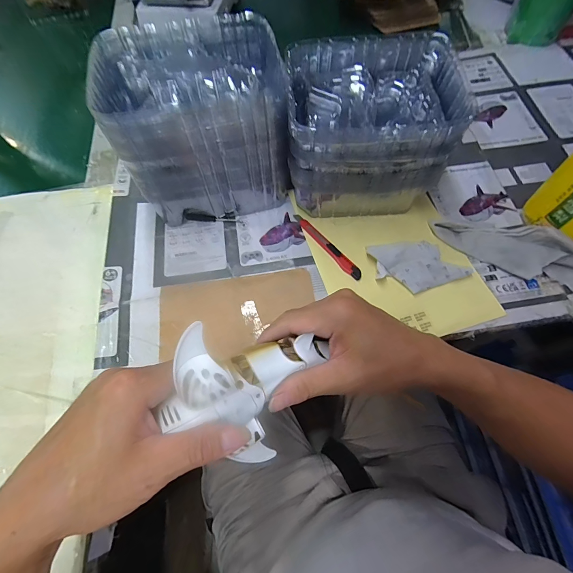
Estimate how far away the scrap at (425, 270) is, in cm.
41.8
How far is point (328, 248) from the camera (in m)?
0.45
